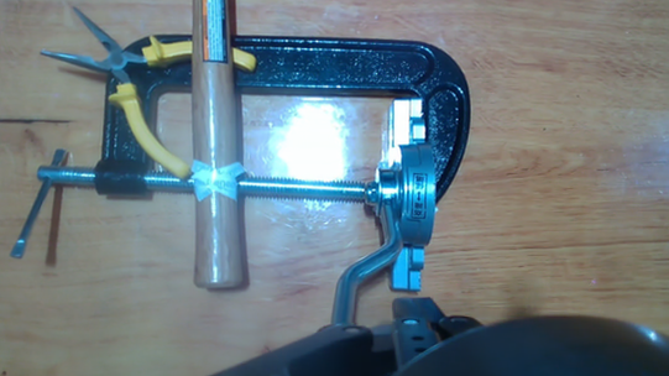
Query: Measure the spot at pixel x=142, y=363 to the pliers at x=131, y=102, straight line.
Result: 8 in.
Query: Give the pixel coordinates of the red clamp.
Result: Can't see any red clamp.
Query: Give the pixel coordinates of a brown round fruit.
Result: No brown round fruit in this image.
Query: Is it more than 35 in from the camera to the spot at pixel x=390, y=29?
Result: No.
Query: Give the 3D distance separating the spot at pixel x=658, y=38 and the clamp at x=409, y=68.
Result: 8 in.
